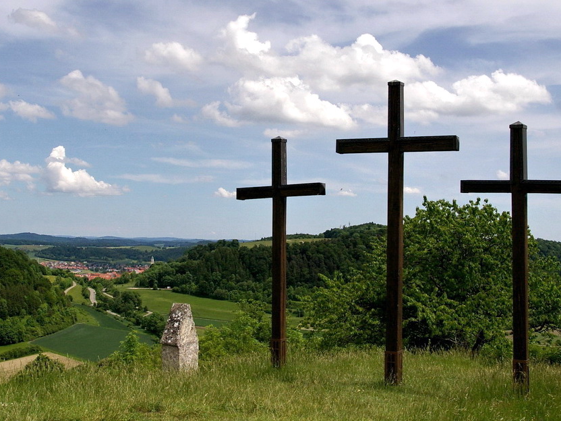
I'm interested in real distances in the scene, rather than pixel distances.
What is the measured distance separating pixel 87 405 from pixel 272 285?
495cm

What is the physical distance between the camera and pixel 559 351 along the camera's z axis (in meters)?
21.7

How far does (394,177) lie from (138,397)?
5.49m

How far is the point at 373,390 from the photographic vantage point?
8.65 metres

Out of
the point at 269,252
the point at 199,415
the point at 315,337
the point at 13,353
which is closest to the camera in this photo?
the point at 199,415

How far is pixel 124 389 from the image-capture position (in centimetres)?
749

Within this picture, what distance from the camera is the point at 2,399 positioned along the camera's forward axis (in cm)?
692

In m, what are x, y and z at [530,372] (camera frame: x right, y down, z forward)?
(4.67, 3.02, 10.20)

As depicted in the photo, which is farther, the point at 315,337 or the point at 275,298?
the point at 315,337

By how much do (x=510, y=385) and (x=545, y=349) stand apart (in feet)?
48.7

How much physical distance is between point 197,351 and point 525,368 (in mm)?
6079

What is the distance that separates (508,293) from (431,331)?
121 inches

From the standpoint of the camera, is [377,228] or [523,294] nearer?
[523,294]

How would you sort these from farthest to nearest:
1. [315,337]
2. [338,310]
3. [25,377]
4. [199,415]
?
[315,337] > [338,310] > [25,377] > [199,415]

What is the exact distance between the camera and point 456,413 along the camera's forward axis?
7026mm

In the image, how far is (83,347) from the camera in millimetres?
71832

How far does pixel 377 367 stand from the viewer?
11.1 metres

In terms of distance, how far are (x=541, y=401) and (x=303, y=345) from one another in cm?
2066

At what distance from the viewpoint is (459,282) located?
1979cm

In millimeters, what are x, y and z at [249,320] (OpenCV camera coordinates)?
(-1893, 6774, 33792)

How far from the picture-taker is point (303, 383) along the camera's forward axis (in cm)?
884

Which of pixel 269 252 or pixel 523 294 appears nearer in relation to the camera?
pixel 523 294

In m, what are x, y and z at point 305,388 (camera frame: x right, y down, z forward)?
(0.37, 2.70, 8.30)
